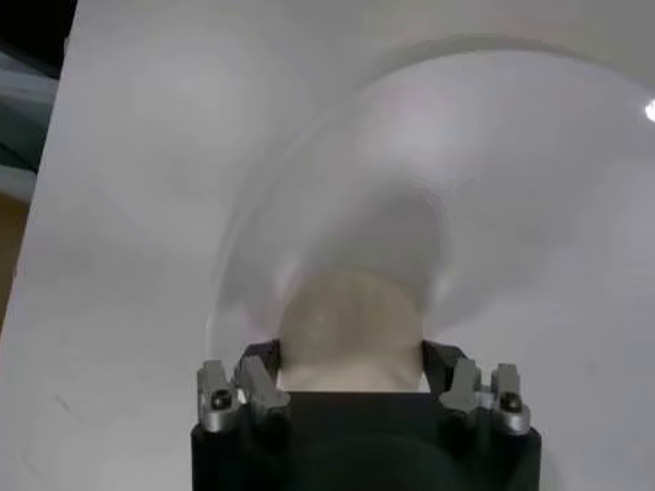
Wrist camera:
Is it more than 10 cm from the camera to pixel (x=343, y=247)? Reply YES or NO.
YES
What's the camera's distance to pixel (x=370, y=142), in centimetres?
approximately 23.9 cm
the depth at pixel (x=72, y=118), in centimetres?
approximately 25.5 cm
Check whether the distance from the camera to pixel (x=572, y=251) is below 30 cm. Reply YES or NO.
YES
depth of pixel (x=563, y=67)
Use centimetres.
approximately 23.8 cm
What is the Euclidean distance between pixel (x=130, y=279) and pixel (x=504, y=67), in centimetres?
approximately 23.6 cm
